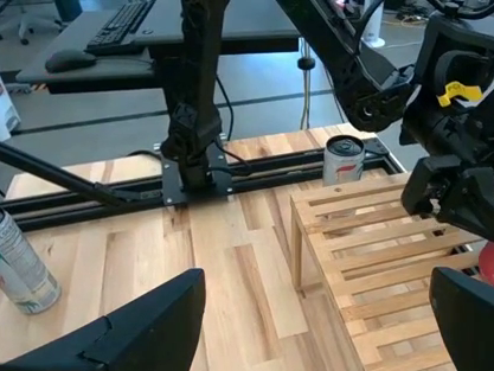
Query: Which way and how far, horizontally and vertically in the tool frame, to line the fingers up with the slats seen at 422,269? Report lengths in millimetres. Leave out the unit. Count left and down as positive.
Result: [-119, 118]
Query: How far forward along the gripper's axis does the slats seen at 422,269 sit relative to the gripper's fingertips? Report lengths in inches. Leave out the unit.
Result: 8.8
